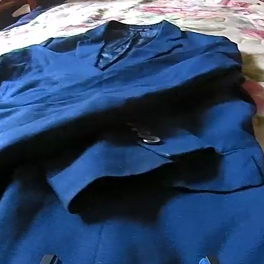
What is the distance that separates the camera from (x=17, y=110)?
10.69 inches

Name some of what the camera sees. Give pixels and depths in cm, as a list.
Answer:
- blue jacket (133, 173): 18.1 cm

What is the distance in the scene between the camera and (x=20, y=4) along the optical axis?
5.502ft

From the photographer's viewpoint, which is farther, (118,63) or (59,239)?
(118,63)

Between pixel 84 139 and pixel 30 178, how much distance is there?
55 millimetres

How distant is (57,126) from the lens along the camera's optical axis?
0.209 metres

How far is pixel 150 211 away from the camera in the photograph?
0.170 metres

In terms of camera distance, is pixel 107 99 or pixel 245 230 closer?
pixel 245 230

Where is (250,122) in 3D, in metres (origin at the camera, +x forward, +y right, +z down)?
(0.247, 0.113, -0.013)

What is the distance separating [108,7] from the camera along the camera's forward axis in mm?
1088

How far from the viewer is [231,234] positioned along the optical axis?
0.493 feet

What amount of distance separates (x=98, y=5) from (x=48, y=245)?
4.094 feet

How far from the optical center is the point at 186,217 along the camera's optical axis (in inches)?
6.57

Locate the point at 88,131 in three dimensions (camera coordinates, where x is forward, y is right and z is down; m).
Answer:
(0.222, -0.035, -0.001)

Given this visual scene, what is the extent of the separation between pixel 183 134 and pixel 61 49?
39.1cm

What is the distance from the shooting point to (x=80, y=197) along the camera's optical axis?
177mm

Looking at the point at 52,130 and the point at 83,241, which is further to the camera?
the point at 52,130

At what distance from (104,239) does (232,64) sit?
0.278 meters
